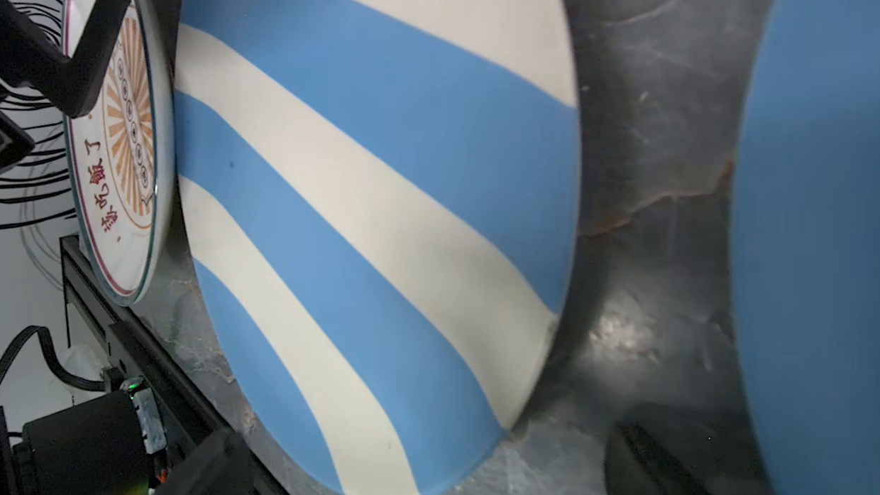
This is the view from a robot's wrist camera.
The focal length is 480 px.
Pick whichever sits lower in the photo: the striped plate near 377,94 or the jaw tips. The jaw tips are lower in the photo.
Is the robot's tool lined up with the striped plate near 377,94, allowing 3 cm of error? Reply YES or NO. NO
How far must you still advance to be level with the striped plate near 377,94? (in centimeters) 6.7 cm from the fingertips.
